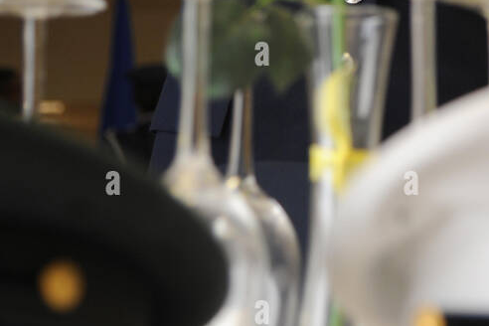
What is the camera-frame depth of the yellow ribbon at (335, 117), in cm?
66.4
